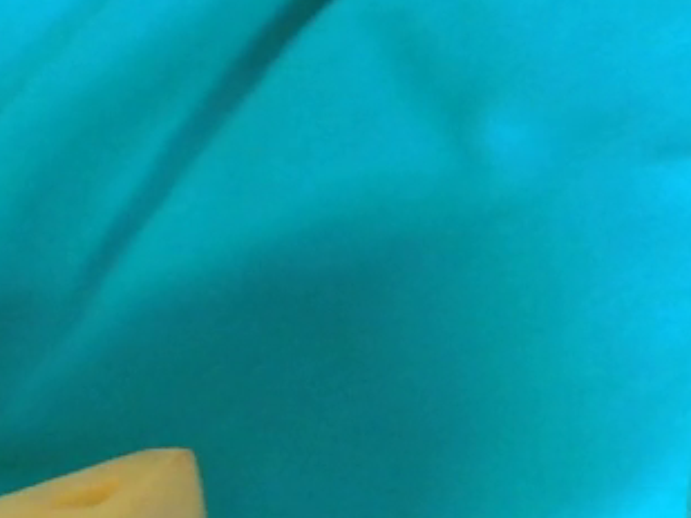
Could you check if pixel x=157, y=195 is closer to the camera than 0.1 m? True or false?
False
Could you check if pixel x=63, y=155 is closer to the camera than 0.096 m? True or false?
False
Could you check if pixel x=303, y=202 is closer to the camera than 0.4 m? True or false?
True
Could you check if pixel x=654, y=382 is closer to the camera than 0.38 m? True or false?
True
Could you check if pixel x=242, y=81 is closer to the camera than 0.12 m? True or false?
False
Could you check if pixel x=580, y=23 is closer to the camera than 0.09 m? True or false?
False
